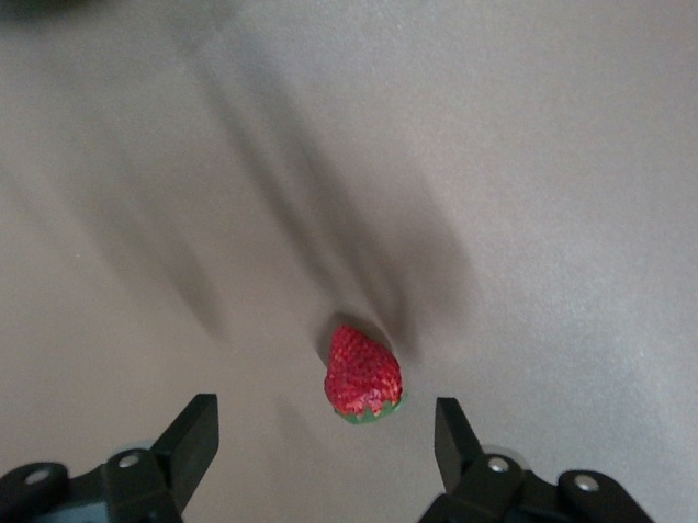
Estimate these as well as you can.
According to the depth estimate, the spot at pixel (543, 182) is 6.1 inches from the camera.
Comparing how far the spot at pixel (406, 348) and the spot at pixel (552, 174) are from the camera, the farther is the spot at pixel (406, 348).
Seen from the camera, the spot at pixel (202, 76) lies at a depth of 6.5 inches.
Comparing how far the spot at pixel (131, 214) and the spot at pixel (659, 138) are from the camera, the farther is the spot at pixel (131, 214).
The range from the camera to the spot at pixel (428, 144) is 6.2 inches.
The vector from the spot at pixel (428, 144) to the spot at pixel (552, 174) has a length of 1.8 inches.
